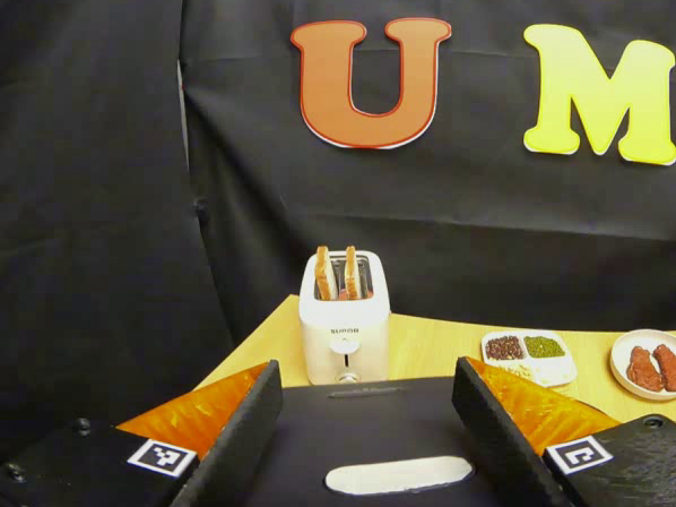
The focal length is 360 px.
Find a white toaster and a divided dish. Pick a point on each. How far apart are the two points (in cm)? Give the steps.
White toaster: pixel (344, 320), depth: about 42.7 cm
Divided dish: pixel (527, 353), depth: about 52.9 cm
Difference in the image plane: about 31.2 cm
Depth difference = 52.9 - 42.7 = 10.2 cm
Total distance = sqrt(difference in the image plane^2 + depth difference^2) = sqrt(31.2^2 + 10.2^2) = 32.8 cm
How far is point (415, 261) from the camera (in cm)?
73.9
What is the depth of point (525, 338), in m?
0.567
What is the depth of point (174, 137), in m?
0.681
